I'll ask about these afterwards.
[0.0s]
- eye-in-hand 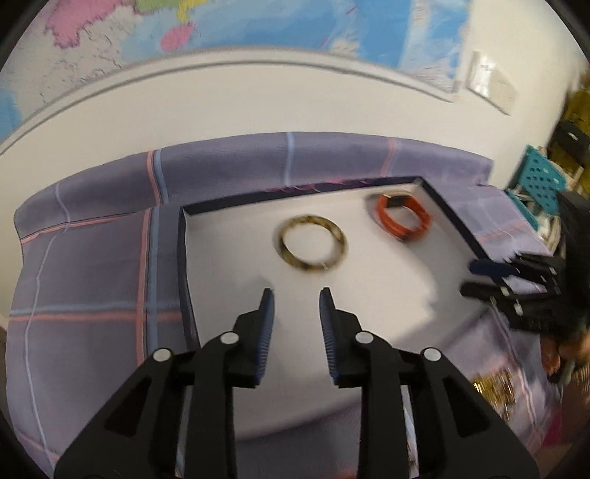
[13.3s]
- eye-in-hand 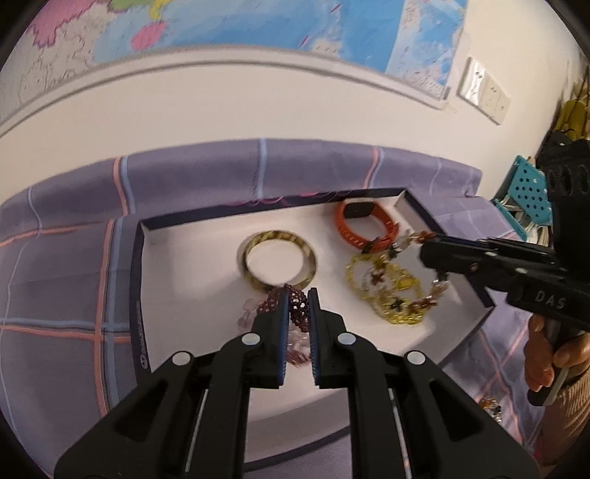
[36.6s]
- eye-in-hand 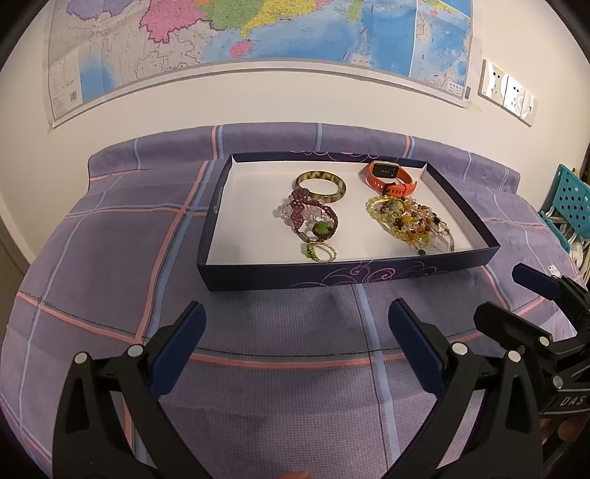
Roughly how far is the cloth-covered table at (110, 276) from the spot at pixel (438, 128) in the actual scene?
~56 cm
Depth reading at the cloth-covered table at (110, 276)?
The camera is 16 cm from the cloth-covered table at (110, 276).
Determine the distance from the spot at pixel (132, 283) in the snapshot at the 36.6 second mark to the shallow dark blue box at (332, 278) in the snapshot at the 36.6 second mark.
Roughly 17 cm.
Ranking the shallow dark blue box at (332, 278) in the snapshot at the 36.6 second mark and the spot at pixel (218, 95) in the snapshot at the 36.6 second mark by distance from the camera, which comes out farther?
It's the spot at pixel (218, 95) in the snapshot at the 36.6 second mark.
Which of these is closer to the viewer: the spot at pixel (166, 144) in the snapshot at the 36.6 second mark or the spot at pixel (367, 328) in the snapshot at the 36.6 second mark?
The spot at pixel (367, 328) in the snapshot at the 36.6 second mark is closest.
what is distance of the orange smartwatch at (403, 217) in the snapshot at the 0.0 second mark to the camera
Around 25 cm.
